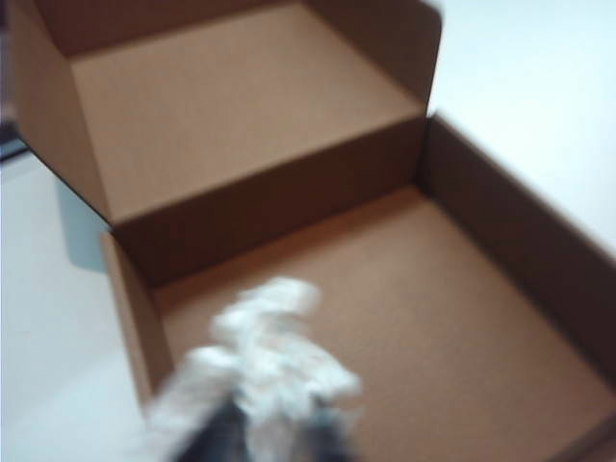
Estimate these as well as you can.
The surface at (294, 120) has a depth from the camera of 27 cm.
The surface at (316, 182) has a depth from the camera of 26 cm.
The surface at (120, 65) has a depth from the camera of 31 cm.
